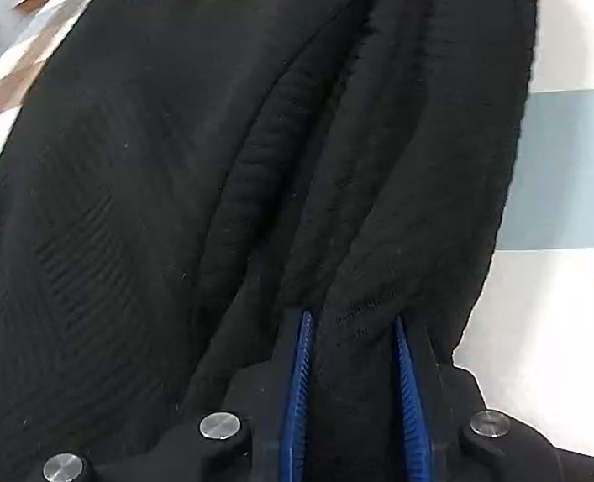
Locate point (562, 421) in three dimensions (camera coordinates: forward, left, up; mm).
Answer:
(114, -66, -47)

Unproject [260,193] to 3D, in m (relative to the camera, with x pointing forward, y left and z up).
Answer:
(0.161, 0.012, 0.015)

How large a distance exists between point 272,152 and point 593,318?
4.29 inches

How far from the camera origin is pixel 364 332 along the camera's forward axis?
12.4cm

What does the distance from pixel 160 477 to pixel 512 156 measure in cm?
13.2

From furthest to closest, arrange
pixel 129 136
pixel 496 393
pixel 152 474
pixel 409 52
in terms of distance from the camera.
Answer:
pixel 129 136
pixel 409 52
pixel 496 393
pixel 152 474

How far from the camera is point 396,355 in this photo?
11.8 centimetres

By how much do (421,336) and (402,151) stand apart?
63 mm

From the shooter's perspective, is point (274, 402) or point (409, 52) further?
point (409, 52)

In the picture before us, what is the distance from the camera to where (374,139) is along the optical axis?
6.06 inches

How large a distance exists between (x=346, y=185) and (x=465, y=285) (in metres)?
0.045

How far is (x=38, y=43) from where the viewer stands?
50.4cm

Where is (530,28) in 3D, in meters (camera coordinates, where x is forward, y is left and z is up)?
(0.163, -0.084, 0.077)

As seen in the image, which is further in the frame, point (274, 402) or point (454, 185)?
point (454, 185)

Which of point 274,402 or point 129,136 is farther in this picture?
point 129,136

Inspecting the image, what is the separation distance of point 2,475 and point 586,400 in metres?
0.195

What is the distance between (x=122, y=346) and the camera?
165 mm

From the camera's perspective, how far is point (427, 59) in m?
0.165

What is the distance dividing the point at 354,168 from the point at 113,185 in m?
0.106

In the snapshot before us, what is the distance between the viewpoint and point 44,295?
18.9 centimetres

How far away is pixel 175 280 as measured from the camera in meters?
0.165

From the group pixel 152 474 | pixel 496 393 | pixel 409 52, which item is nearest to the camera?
pixel 152 474

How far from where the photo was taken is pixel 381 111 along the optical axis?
15.7 centimetres
